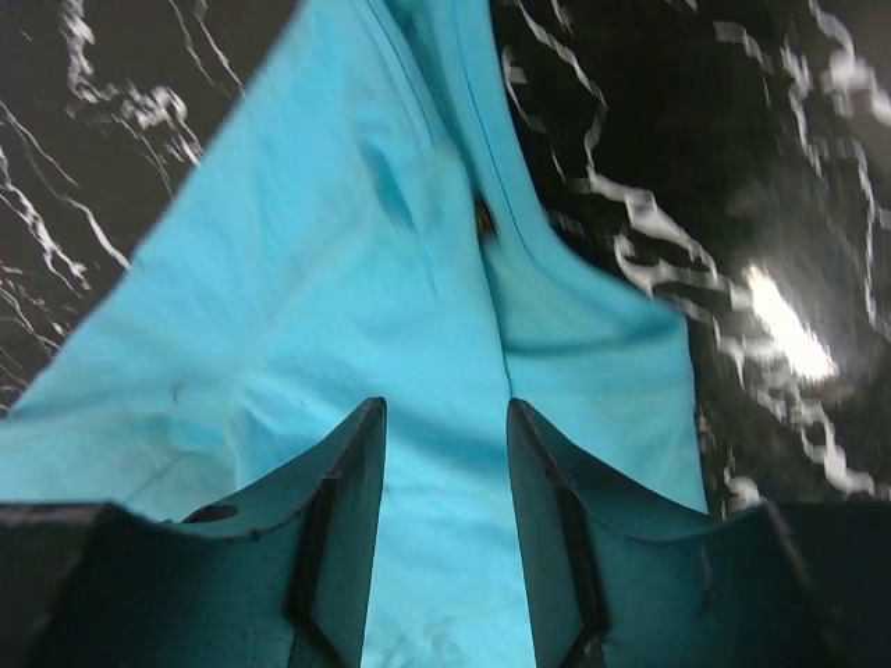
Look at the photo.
Operator: What's the range from the camera to the blue cloth located at (x=313, y=277)?
Robot: 247 mm
Operator: For the blue cloth located at (x=313, y=277), what's the left/right correction for the gripper?
Robot: 60 mm left
